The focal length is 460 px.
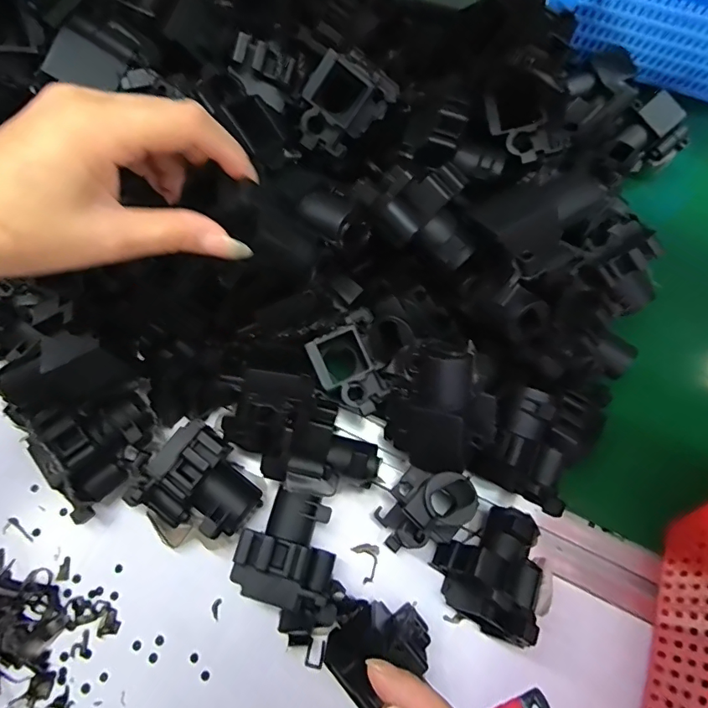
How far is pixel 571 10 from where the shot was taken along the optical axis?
0.444 meters

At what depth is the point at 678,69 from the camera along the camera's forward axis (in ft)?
1.526

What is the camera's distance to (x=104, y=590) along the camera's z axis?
11.86 inches

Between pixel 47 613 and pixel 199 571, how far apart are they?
9.3cm

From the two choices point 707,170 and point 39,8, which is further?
point 707,170

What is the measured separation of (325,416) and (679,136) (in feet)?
1.442

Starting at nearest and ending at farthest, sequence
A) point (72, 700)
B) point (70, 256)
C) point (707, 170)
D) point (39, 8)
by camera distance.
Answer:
point (70, 256) → point (39, 8) → point (72, 700) → point (707, 170)

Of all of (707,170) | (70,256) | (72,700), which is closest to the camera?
(70,256)

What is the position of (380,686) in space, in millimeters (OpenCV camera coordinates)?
(10, 124, 183)

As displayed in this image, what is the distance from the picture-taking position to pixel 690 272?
56.7 centimetres

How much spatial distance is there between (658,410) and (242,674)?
53.0 cm

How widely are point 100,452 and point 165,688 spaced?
0.484ft

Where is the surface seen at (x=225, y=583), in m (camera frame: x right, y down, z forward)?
(-0.084, 0.148, 0.308)

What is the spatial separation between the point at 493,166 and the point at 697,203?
39.7 cm

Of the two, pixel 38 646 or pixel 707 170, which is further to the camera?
pixel 707 170

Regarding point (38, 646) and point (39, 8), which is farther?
point (38, 646)

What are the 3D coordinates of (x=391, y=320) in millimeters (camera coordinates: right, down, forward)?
(23, -22, 292)

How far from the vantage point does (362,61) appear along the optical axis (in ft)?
0.920

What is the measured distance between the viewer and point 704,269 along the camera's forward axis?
1.837 feet

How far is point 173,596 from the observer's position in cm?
30.4

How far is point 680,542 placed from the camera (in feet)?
1.035

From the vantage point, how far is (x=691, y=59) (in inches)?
17.86

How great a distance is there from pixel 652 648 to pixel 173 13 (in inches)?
19.87
